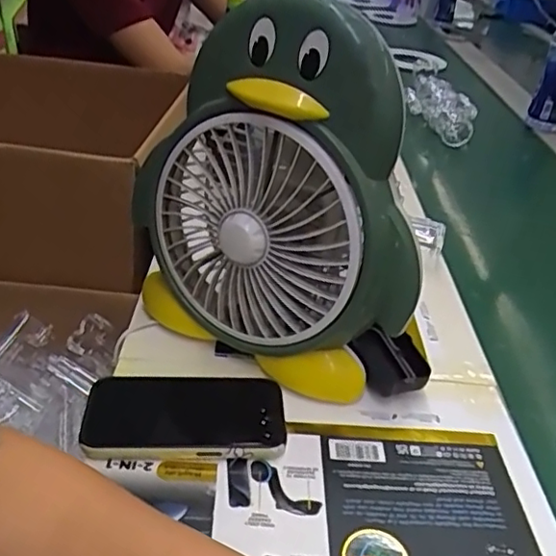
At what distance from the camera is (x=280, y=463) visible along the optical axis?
44.3cm

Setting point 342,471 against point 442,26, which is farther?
point 442,26

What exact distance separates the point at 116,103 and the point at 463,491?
2.950ft

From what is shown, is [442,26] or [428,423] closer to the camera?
[428,423]

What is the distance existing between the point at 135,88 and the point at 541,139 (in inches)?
30.64

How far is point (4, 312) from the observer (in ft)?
2.635

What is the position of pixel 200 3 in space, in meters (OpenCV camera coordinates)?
(-0.180, -0.637, 1.420)

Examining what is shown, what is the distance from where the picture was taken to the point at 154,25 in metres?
1.127

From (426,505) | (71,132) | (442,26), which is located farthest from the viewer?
(442,26)

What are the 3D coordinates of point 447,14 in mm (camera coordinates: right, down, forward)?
(560, -867, 2018)

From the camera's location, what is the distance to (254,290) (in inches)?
19.09

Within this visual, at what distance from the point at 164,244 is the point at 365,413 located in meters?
0.221

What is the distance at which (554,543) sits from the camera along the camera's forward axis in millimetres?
396

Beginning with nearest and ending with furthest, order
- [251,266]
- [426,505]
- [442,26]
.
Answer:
[426,505] → [251,266] → [442,26]

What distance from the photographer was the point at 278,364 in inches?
19.82

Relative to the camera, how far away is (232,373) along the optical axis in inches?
19.98

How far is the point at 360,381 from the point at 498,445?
0.119m

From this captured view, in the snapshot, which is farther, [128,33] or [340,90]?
[128,33]

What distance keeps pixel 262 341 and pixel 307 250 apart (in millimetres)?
93

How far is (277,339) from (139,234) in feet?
1.210

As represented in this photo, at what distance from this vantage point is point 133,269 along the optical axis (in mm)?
819

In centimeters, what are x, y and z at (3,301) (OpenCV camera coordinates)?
(-36.5, 3.1, 80.4)

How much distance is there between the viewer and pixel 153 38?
1.117 m
